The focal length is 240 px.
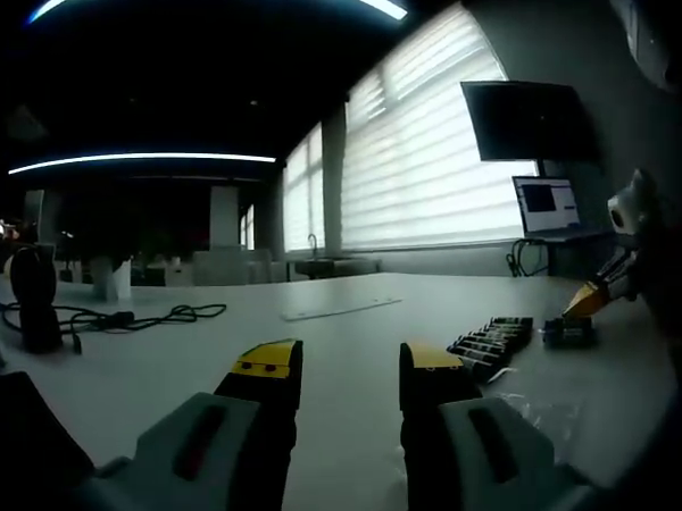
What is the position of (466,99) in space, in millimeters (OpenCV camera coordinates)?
(505, -614, 714)

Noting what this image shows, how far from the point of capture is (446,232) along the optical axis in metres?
1.428

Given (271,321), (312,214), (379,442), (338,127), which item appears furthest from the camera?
(312,214)

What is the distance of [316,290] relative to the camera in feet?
2.780

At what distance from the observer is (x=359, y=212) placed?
2.275m

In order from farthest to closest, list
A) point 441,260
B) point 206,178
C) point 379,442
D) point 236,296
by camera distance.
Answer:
point 206,178, point 441,260, point 236,296, point 379,442

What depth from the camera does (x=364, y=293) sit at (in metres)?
0.720

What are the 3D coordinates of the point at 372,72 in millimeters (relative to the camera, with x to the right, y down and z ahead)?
(326, -1897, 1955)

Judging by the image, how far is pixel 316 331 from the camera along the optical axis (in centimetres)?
38.8

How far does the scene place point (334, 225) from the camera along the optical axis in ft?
8.832

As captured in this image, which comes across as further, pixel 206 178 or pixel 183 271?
pixel 206 178

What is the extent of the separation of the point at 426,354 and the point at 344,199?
2.479 meters

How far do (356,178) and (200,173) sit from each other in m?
4.080

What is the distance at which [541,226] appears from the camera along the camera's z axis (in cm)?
67.3

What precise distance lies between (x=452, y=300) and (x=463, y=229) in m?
0.959

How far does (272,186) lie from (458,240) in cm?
458.8

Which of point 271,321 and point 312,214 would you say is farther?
point 312,214

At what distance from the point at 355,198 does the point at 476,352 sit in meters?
2.227

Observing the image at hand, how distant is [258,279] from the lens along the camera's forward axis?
1.260 metres

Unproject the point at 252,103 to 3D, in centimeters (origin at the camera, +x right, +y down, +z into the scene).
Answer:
(-107.3, -180.5, 233.7)

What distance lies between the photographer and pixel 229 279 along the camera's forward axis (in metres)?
1.180

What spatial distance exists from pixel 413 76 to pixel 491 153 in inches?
53.25

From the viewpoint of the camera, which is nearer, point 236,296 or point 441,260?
point 236,296
